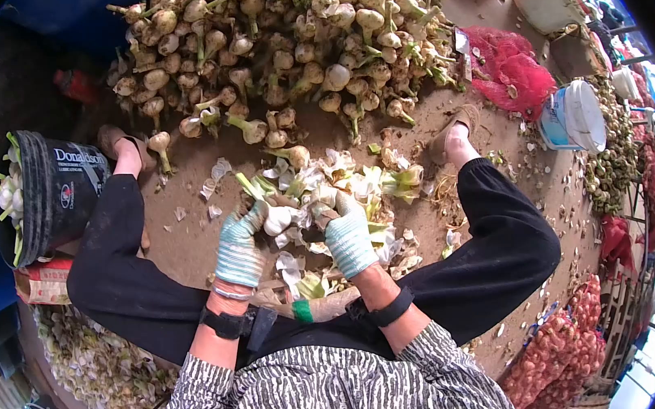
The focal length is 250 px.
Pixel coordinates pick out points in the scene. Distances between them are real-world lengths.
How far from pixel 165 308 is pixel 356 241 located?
283 millimetres

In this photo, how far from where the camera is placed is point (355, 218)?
12.41 inches

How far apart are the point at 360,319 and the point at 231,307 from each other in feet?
0.580

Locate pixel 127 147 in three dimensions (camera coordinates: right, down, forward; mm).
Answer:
(-477, -153, 451)

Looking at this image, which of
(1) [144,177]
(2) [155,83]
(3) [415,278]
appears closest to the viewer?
(3) [415,278]

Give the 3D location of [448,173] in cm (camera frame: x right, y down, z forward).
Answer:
(34.0, -9.4, 64.2)

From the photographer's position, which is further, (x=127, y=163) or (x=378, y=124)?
(x=378, y=124)

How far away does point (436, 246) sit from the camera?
0.654 meters

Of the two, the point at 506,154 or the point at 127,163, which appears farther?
the point at 506,154

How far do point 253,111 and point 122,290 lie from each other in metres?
0.466

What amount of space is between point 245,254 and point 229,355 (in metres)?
0.145

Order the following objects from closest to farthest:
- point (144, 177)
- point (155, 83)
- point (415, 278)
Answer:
point (415, 278) → point (155, 83) → point (144, 177)

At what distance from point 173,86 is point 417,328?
0.701 meters

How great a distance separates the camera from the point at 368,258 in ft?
0.988

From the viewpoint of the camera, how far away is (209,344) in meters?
0.258

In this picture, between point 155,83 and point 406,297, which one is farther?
point 155,83

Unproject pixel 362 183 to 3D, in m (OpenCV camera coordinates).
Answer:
(0.082, -0.050, 0.581)

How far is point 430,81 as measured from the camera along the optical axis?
1.982 feet

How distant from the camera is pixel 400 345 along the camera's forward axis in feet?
0.932

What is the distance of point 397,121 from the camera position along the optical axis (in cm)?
61.2

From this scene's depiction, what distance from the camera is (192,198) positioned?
567 mm

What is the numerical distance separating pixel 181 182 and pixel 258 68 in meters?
0.342

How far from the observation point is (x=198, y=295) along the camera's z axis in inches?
13.35
